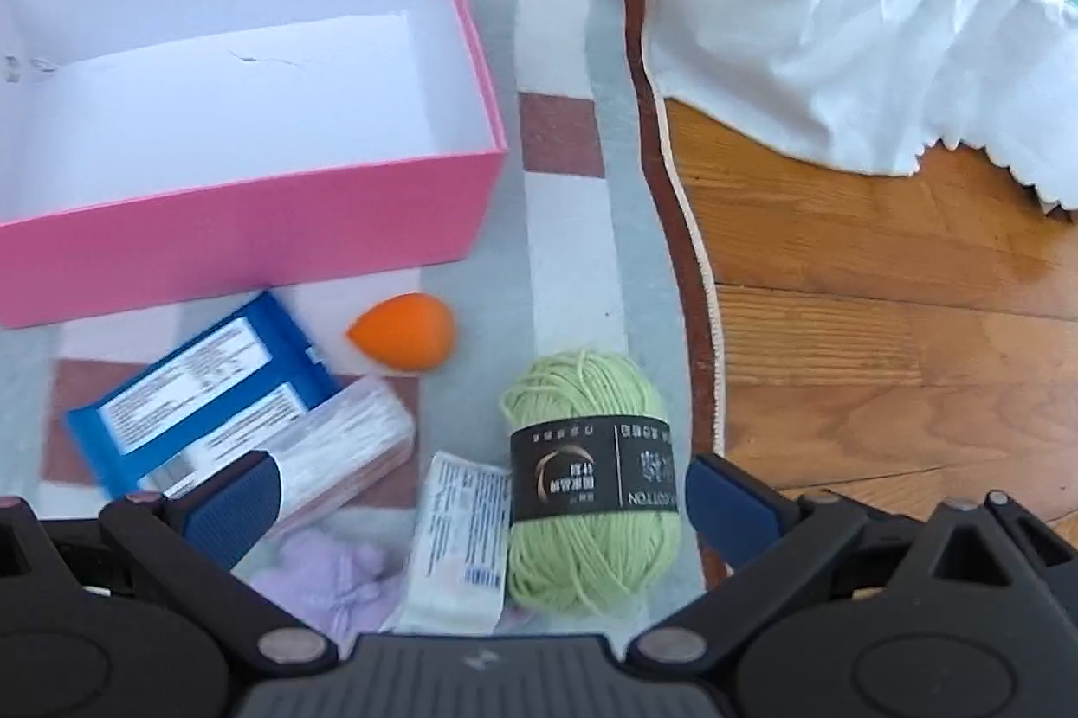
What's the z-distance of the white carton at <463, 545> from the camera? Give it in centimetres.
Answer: 27.1 cm.
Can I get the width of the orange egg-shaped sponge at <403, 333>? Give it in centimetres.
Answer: 4.8 cm.
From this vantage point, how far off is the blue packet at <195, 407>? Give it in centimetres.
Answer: 29.5 cm.
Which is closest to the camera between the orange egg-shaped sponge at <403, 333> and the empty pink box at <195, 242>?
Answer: The empty pink box.
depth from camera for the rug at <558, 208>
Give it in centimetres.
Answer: 39.6 cm.
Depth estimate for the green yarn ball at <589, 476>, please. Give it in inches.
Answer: 10.3 in.
